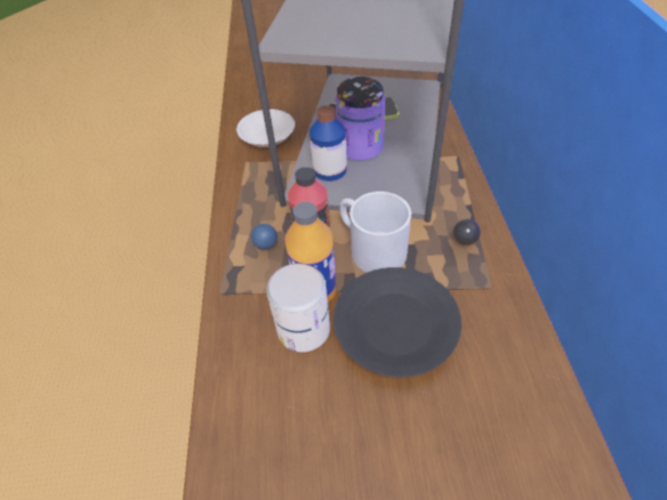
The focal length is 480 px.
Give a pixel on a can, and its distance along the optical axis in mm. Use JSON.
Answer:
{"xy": [299, 306], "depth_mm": 580}

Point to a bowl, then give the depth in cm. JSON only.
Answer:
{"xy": [256, 128], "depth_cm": 99.1}

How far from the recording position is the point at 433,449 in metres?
0.571

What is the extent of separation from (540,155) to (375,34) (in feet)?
2.221

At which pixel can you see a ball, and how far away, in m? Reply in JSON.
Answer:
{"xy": [264, 236], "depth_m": 0.751}

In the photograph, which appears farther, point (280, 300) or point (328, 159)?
point (328, 159)

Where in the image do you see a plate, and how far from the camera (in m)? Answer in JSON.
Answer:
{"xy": [398, 322], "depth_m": 0.678}

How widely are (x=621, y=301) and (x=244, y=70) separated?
3.162 feet

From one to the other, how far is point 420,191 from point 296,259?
30.9 cm

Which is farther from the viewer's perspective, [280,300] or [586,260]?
[586,260]

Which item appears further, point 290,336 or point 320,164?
point 320,164

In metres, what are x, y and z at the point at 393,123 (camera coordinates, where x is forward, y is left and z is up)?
(0.964, -0.122, 0.256)

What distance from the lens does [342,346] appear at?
2.103ft

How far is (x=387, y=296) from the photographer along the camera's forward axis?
707 mm

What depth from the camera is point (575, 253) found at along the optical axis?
104.0 centimetres

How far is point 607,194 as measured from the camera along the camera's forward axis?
0.901 m

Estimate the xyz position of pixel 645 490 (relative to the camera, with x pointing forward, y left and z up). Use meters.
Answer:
(0.883, -0.582, -0.448)

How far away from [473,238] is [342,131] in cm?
27.9

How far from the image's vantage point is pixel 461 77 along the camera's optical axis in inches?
65.50

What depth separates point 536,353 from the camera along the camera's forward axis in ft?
2.110

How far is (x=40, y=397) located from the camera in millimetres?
1335
